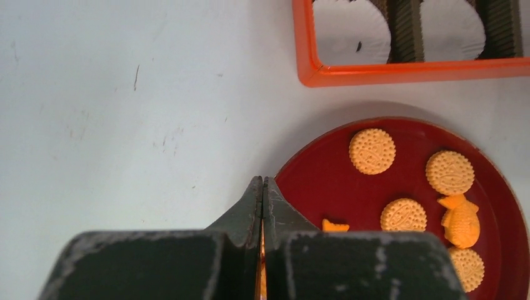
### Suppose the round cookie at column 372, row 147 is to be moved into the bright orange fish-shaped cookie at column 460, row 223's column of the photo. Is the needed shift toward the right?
yes

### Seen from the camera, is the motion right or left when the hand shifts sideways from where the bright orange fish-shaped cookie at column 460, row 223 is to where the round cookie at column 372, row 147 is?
left

